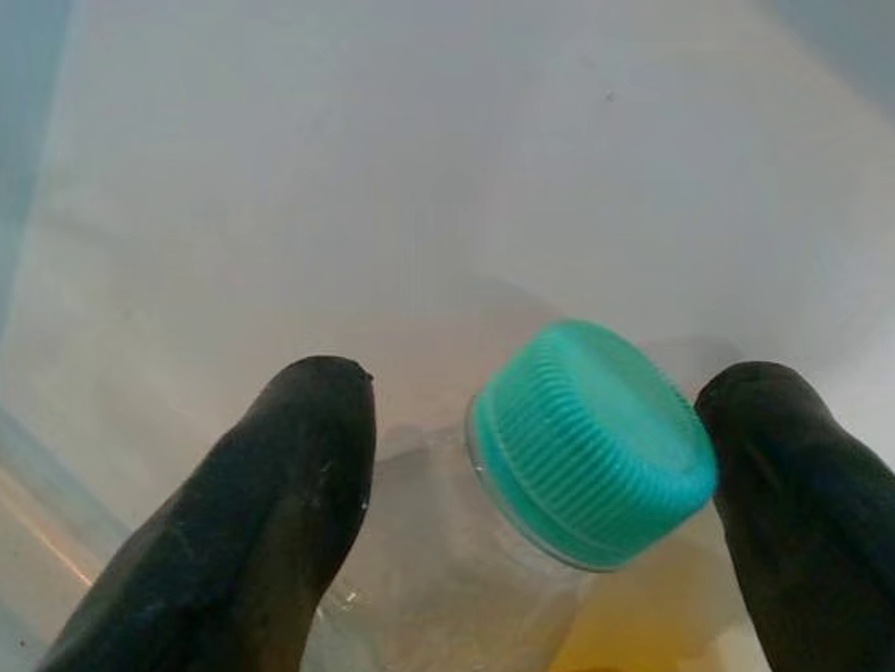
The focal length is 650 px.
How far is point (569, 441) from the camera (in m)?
0.072
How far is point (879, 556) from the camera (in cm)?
6.2
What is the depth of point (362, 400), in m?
0.086
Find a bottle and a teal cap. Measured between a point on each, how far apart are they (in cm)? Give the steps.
Bottle: at (860, 589), depth ≈ 6.3 cm
Teal cap: at (594, 454), depth ≈ 7.1 cm
Offset in the image plane ≈ 2.7 cm
Depth offset = 7.1 - 6.3 = 0.8 cm
Straight-line distance = √(offset in the image plane² + depth offset²) = √(2.7² + 0.8²) = 2.8 cm
